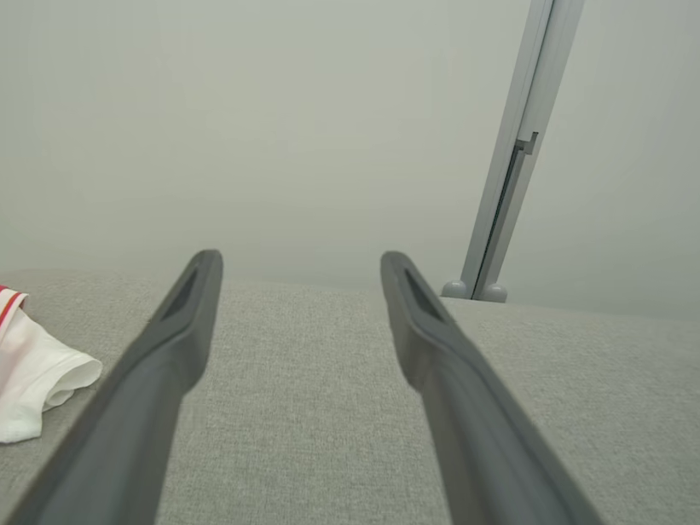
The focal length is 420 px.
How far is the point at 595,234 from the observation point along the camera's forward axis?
2.320 ft

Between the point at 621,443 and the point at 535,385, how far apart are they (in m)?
0.060

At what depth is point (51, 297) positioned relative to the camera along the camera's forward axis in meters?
0.360

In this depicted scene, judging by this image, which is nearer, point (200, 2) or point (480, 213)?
point (200, 2)

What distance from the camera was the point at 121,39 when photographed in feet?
1.787

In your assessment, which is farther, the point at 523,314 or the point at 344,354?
the point at 523,314

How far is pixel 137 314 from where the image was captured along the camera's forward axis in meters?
0.346

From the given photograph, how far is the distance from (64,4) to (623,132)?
0.829 m

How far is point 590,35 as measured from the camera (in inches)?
22.51

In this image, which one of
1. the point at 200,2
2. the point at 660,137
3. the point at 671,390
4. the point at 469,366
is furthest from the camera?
the point at 660,137

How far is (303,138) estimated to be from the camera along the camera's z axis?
62.0 centimetres

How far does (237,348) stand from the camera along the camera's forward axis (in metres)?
0.318

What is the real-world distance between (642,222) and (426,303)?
0.763 m

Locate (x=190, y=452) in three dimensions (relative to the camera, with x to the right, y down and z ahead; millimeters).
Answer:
(-89, 107, 232)

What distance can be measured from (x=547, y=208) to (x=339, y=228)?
0.332 meters

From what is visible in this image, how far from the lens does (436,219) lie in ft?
2.253

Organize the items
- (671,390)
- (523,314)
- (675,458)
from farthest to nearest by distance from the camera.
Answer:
1. (523,314)
2. (671,390)
3. (675,458)

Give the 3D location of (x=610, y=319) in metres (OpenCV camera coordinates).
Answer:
(0.267, 0.058, 0.450)

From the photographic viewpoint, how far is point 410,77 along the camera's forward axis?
0.588 metres

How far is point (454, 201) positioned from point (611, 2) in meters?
0.336

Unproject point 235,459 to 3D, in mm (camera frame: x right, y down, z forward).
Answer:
(-63, 109, 232)

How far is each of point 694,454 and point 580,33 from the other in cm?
53.4

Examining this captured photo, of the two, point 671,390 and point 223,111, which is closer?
point 671,390
